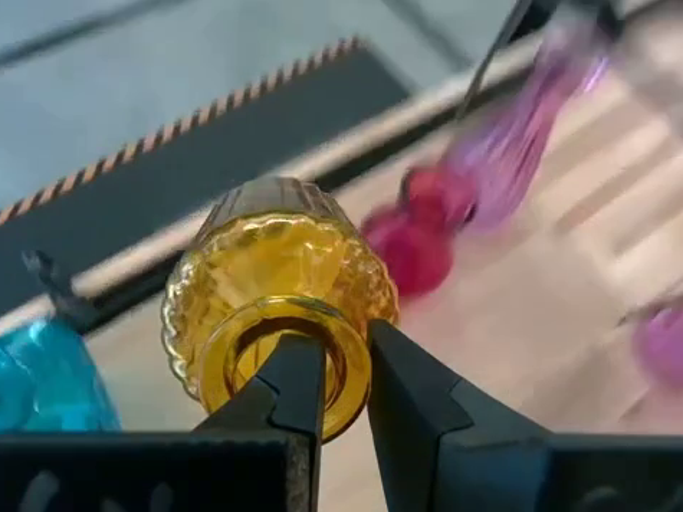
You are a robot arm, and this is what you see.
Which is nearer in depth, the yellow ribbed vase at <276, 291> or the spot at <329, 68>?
the yellow ribbed vase at <276, 291>
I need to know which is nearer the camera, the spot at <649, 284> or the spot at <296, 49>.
the spot at <649, 284>
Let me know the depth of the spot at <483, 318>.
13.3 inches
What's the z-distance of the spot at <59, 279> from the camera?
12.5 inches
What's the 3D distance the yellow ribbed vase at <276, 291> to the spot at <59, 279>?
11.2 inches
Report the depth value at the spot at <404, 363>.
3.2 inches
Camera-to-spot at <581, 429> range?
14.3 inches
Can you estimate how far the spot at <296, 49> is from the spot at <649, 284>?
57.4 inches
